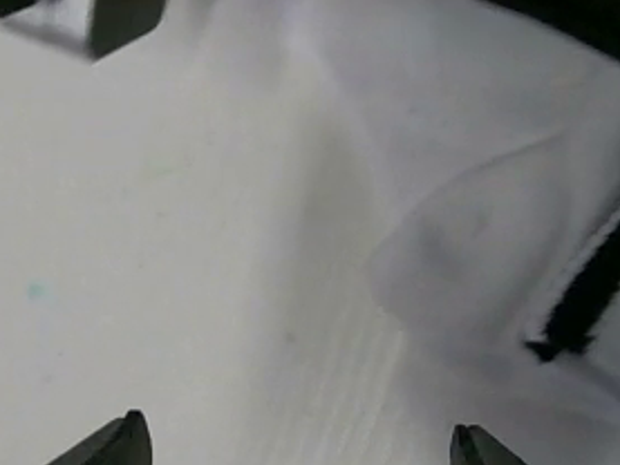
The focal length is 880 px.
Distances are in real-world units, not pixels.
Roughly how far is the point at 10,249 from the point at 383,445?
0.139 meters

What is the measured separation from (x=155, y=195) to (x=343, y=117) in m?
0.062

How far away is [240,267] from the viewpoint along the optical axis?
24.1cm

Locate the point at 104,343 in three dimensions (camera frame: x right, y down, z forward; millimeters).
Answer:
(-61, 33, 259)

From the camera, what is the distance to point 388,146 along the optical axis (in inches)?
8.82

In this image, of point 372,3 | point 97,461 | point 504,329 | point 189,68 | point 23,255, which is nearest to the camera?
point 97,461

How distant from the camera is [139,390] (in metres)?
0.252

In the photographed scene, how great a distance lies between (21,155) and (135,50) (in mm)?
52

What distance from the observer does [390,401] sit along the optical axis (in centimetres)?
21.6

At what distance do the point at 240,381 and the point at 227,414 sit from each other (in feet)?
0.034

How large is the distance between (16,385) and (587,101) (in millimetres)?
188

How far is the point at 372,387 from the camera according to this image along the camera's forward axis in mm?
219

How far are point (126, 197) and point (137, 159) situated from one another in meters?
0.012

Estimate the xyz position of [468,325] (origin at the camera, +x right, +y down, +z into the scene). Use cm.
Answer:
(3.8, 2.2, 20.9)

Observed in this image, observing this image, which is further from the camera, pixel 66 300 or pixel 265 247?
pixel 66 300

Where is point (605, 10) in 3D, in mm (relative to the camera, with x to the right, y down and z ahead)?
(49, -36, 148)

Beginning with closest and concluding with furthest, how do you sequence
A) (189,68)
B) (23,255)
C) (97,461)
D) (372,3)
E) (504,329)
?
(97,461), (504,329), (372,3), (189,68), (23,255)

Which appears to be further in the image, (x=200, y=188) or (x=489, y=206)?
(x=200, y=188)

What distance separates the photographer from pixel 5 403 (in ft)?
0.904

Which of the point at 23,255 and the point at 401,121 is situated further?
the point at 23,255

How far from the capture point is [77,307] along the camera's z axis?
0.872 ft

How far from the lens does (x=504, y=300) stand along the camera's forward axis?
206 millimetres

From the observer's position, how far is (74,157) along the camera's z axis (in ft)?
0.891
